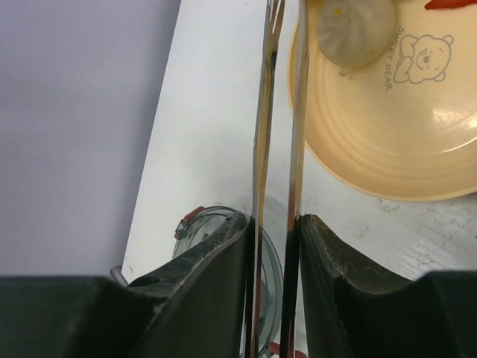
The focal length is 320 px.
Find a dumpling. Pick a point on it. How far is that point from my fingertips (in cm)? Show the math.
Where the fingertips would meet: pixel (273, 218), depth: about 14.9 cm
Dumpling: pixel (355, 22), depth: about 21.6 cm
Forward = object depth - fingertip depth = 21.6 - 14.9 = 6.7 cm
Right of the fingertips: about 5.4 cm
Down from the fingertips: about -12.3 cm
Total distance = sqrt(forward^2 + right^2 + down^2) = sqrt(6.7^2 + 5.4^2 + (-12.3)^2) = 15.0 cm
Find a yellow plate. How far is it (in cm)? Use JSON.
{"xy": [430, 126], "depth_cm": 21.6}
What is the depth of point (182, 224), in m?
0.340
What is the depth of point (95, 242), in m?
0.516
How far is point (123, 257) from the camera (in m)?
0.565
